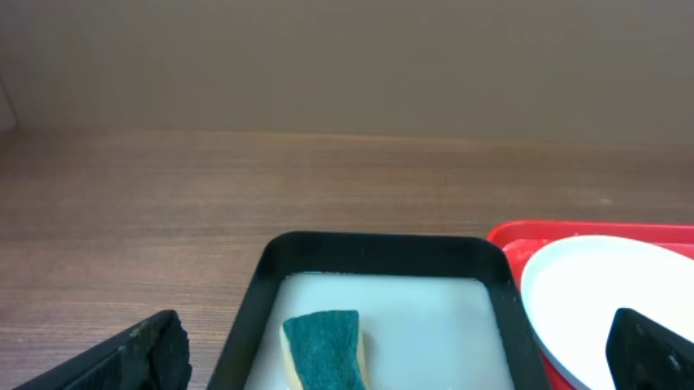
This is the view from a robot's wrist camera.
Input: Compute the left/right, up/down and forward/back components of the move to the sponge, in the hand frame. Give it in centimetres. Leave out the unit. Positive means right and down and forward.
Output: [-4.8, 13.1, 12.4]
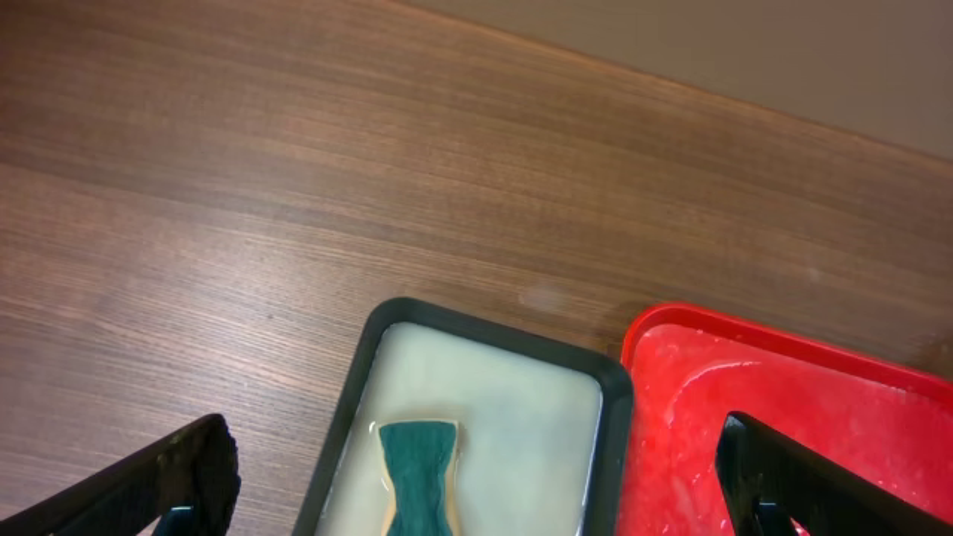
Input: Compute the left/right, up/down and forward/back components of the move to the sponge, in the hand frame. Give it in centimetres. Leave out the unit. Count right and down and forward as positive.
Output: [-3.6, 16.1, 15.7]
